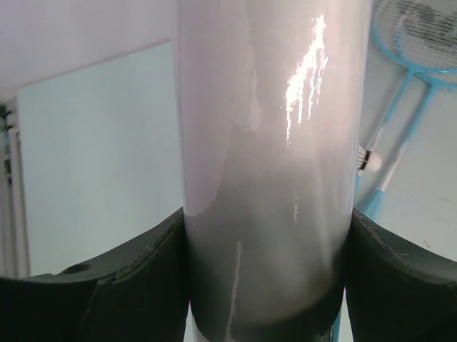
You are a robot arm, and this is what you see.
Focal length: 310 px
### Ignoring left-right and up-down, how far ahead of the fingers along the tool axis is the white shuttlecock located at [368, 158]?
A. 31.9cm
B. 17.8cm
B.

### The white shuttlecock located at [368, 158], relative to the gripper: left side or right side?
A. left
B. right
B.

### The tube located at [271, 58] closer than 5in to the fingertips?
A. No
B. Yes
B.

